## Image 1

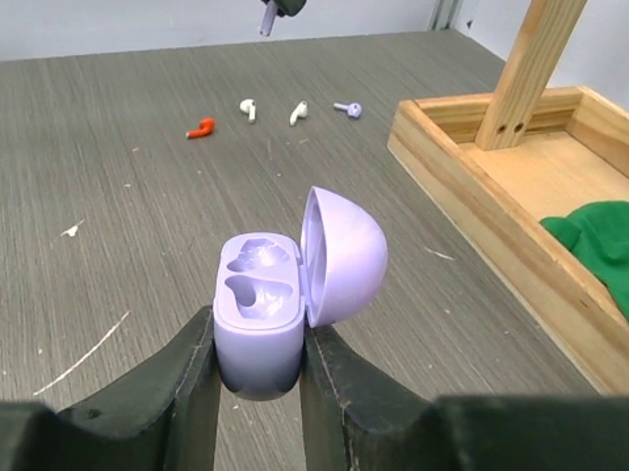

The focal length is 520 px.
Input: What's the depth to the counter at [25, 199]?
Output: Looking through the camera, the counter at [25, 199] is about 40.2 cm away.
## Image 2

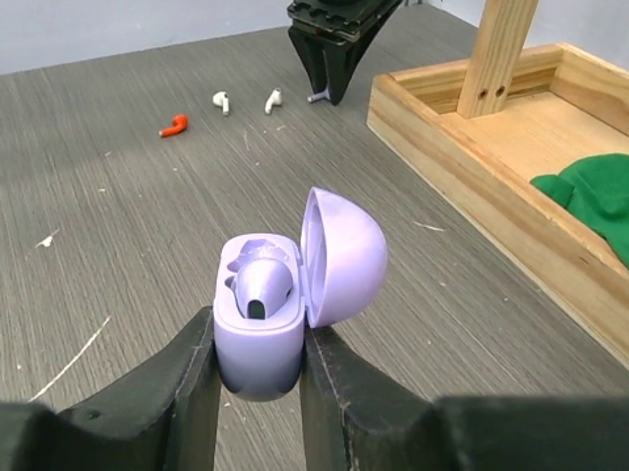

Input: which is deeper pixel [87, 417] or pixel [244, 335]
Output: Checking pixel [87, 417] against pixel [244, 335], the farther from the camera turns out to be pixel [244, 335].
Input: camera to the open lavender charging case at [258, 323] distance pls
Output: From the lens, the open lavender charging case at [258, 323] is about 10.7 cm away.
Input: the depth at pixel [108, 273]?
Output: Pixel [108, 273] sits 34.8 cm from the camera.
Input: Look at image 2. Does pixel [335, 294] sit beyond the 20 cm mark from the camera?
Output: No
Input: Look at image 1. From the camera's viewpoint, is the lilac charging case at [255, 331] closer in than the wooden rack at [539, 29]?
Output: Yes
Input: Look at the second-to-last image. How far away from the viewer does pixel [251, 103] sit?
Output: The range from the camera to pixel [251, 103] is 54.5 cm.
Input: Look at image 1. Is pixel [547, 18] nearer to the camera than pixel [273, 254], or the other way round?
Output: Looking at pixel [273, 254] and pixel [547, 18], what sits nearer the lens is pixel [273, 254].
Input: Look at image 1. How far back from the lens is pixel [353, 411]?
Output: Pixel [353, 411] is at a depth of 7.5 cm.
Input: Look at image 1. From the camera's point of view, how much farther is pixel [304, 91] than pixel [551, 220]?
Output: From the camera, pixel [304, 91] is more distant than pixel [551, 220] by 19.5 cm.
